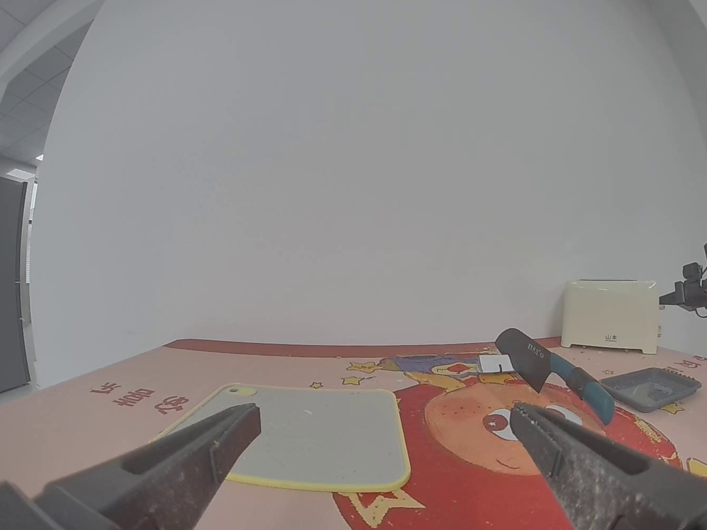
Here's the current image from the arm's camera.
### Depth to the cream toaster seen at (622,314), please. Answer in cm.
Approximately 47.3 centimetres

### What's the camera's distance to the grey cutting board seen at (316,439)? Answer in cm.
Approximately 25.5 centimetres

